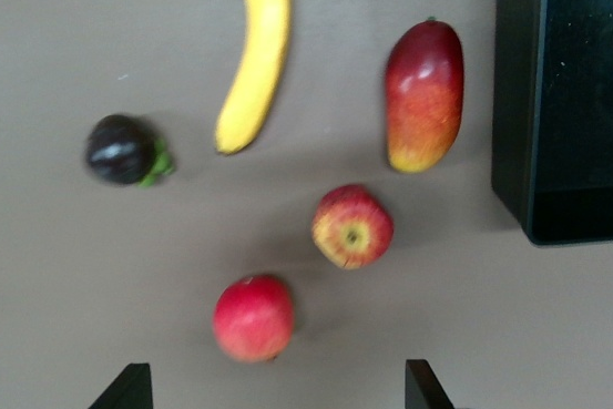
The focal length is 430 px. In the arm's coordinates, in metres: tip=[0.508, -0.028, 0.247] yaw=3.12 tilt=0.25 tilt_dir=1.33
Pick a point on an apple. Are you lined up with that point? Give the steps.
Apple: at (353, 226)
Going straight down, the gripper lands at: (311, 186)
Gap right in the picture ≈ 0.037 m
Gap up in the picture ≈ -0.019 m
Picture right, in the arm's axes = (cos(yaw), sin(yaw)) = (cos(3.12), sin(3.12)) = (-1.000, 0.022)
Picture up, in the arm's axes = (-sin(yaw), cos(yaw)) = (-0.022, -1.000)
Move = gap right × picture right + gap up × picture up = 0.037 × (-1.000, 0.022) + (-0.019) × (-0.022, -1.000) = (-0.037, 0.020) m
Target = tip + move = (0.508, -0.028) + (-0.037, 0.020) = (0.471, -0.008) m
Distance to move = √((-0.037)² + 0.020²) = 0.042 m
Lined up (within 0.02 m)? 0.042 ≥ 0.02, so no
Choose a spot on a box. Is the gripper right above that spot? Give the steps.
Box: at (576, 37)
Going straight down, the gripper lands at: (311, 186)
Gap right in the picture ≈ 0.228 m
Gap up in the picture ≈ 0.128 m
Picture right, in the arm's axes = (cos(yaw), sin(yaw)) = (cos(3.12), sin(3.12)) = (-1.000, 0.022)
Picture up, in the arm's axes = (-sin(yaw), cos(yaw)) = (-0.022, -1.000)
Move = gap right × picture right + gap up × picture up = 0.228 × (-1.000, 0.022) + 0.128 × (-0.022, -1.000) = (-0.231, -0.123) m
Target = tip + move = (0.508, -0.028) + (-0.231, -0.123) = (0.277, -0.151) m
Distance to move = √((-0.231)² + (-0.123)²) = 0.262 m
Lined up (within 0.02 m)? 0.262 ≥ 0.02, so no
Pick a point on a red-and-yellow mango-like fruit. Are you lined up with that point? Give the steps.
Red-and-yellow mango-like fruit: at (424, 81)
Going straight down, the gripper lands at: (311, 186)
Gap right in the picture ≈ 0.090 m
Gap up in the picture ≈ 0.096 m
Picture right, in the arm's axes = (cos(yaw), sin(yaw)) = (cos(3.12), sin(3.12)) = (-1.000, 0.022)
Picture up, in the arm's axes = (-sin(yaw), cos(yaw)) = (-0.022, -1.000)
Move = gap right × picture right + gap up × picture up = 0.090 × (-1.000, 0.022) + 0.096 × (-0.022, -1.000) = (-0.092, -0.094) m
Target = tip + move = (0.508, -0.028) + (-0.092, -0.094) = (0.416, -0.122) m
Distance to move = √((-0.092)² + (-0.094)²) = 0.132 m
Lined up (within 0.02 m)? 0.132 ≥ 0.02, so no
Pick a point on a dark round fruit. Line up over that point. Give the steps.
Dark round fruit: at (121, 153)
Going straight down, the gripper lands at: (311, 186)
Gap right in the picture ≈ -0.154 m
Gap up in the picture ≈ 0.045 m
Picture right, in the arm's axes = (cos(yaw), sin(yaw)) = (cos(3.12), sin(3.12)) = (-1.000, 0.022)
Picture up, in the arm's axes = (-sin(yaw), cos(yaw)) = (-0.022, -1.000)
Move = gap right × picture right + gap up × picture up = -0.154 × (-1.000, 0.022) + 0.045 × (-0.022, -1.000) = (0.153, -0.048) m
Target = tip + move = (0.508, -0.028) + (0.153, -0.048) = (0.661, -0.076) m
Distance to move = √(0.153² + (-0.048)²) = 0.160 m
Lined up to begin with (within 0.02 m)? 0.160 ≥ 0.02, so no
